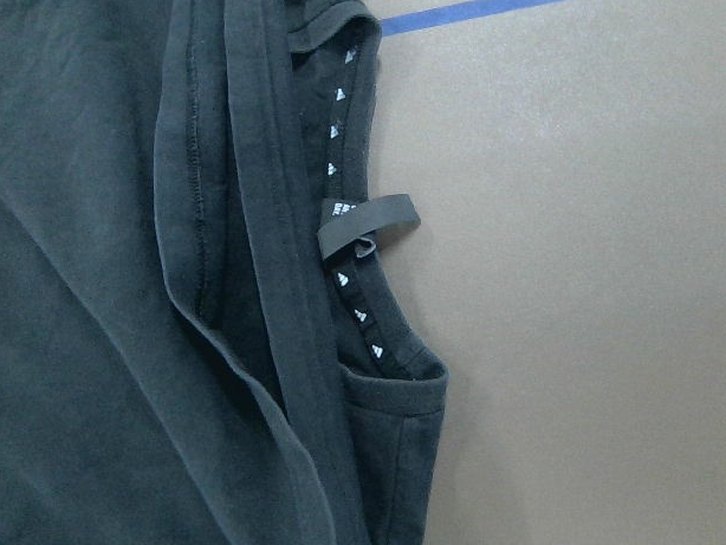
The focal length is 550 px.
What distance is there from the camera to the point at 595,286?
25.0cm

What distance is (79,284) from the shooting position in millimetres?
265

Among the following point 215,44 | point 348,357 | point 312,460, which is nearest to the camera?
point 312,460

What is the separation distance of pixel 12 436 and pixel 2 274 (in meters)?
0.09

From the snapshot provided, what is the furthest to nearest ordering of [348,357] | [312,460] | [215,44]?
[215,44]
[348,357]
[312,460]

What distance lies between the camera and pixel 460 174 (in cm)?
27.0

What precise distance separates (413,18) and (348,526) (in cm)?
25.0

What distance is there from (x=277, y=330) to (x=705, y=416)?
188mm

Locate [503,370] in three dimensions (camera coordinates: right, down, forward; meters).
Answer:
(0.064, 0.045, 0.251)

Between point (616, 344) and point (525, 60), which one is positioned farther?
point (525, 60)

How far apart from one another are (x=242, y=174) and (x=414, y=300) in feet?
0.34

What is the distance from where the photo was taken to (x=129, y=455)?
0.27 m

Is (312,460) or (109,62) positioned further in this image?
(109,62)

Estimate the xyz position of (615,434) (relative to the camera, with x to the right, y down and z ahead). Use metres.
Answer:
(0.110, 0.071, 0.238)

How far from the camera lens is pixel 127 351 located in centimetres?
24.8

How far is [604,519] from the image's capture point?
9.19 inches

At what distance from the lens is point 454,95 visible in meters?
0.28

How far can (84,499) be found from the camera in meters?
0.27

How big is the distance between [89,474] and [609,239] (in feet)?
0.91

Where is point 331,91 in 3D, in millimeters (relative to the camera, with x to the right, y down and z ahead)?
(-16, -95, 286)

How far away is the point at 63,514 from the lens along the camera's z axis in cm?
27.2

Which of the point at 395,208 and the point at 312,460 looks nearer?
the point at 312,460

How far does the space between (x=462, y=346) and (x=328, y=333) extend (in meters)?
0.06
